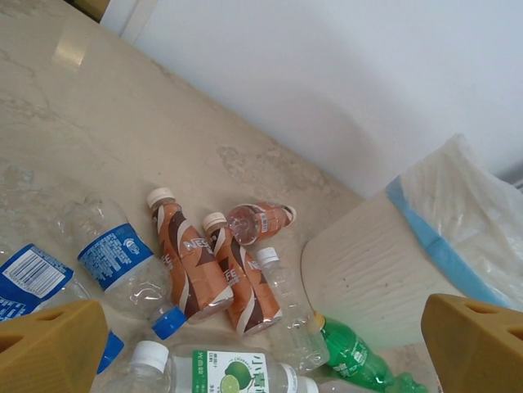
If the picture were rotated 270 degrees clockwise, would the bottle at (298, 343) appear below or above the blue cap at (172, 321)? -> above
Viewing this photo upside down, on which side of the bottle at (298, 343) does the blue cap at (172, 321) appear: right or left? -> right
